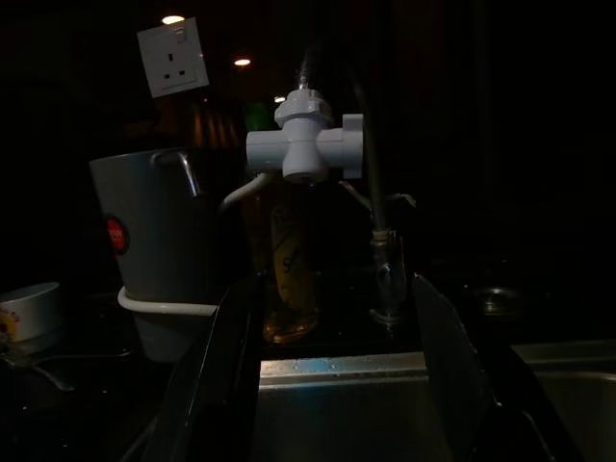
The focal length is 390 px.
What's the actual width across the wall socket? 8.2cm.
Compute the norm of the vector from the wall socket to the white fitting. 33.3cm.
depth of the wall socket 50.0cm.
